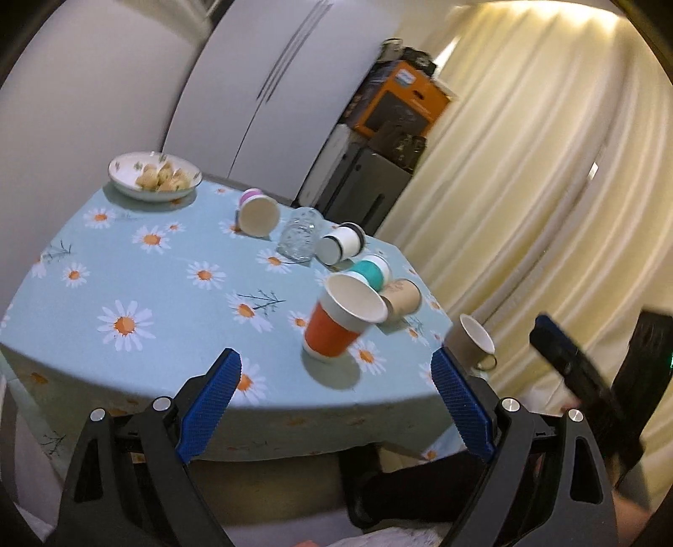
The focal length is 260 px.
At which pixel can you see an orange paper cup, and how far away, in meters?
[337,322], 0.265 meters

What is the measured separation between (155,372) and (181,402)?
16.3 centimetres

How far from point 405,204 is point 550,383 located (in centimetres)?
115.5

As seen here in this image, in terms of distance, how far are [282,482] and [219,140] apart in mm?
1704

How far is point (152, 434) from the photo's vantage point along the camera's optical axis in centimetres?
5.2

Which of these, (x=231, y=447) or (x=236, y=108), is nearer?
(x=231, y=447)

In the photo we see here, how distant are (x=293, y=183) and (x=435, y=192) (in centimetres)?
94.8

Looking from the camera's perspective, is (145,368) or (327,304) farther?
(327,304)

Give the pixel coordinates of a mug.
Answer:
(473,343)

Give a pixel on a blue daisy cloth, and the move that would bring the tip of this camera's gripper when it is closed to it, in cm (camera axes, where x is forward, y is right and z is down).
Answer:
(147, 295), offset (10.5, -21.3, -2.0)

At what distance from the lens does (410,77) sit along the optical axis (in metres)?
1.103

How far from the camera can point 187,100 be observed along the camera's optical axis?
1064 millimetres

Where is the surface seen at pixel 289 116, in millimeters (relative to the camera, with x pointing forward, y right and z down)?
(1358, -302, -1024)

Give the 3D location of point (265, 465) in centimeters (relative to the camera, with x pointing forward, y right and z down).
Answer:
(50.1, -17.6, 44.6)

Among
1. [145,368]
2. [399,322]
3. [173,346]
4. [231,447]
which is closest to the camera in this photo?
[145,368]

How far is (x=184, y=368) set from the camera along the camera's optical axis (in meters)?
0.204

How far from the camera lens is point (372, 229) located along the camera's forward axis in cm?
149.6

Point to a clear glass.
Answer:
(300, 238)

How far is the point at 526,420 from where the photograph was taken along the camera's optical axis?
0.058 metres

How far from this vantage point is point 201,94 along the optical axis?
107.3 cm

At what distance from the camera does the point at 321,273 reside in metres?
0.466
